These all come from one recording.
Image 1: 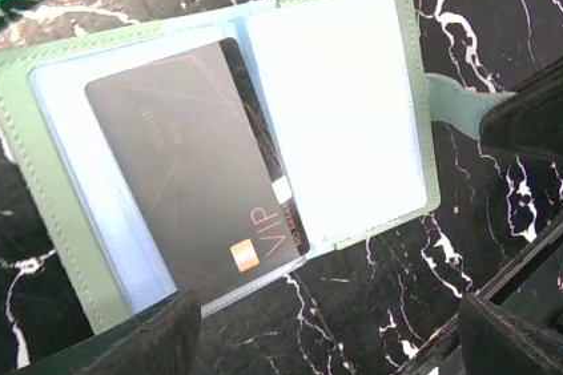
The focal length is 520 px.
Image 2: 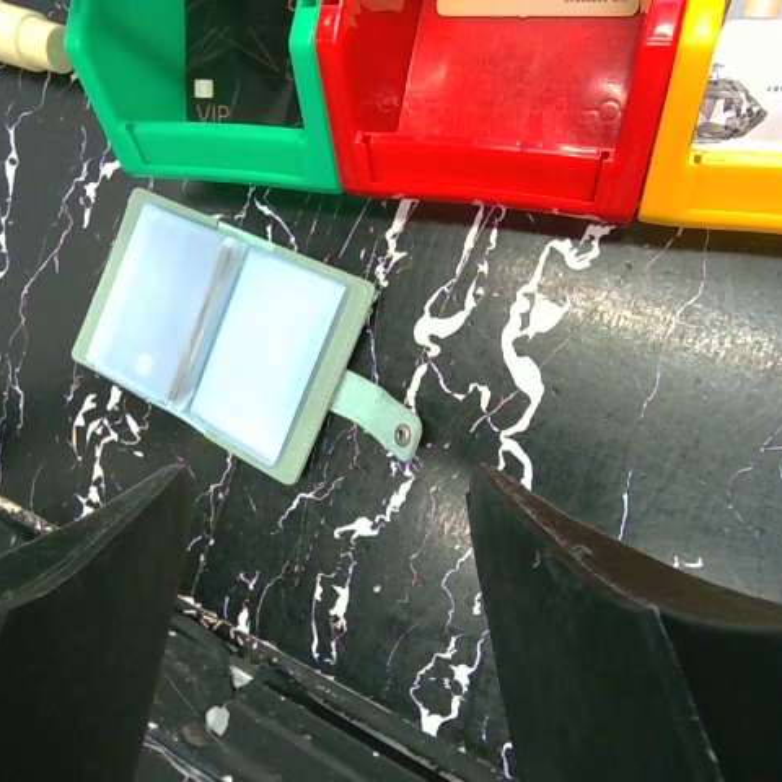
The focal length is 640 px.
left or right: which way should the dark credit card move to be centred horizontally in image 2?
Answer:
right
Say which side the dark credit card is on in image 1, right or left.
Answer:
left
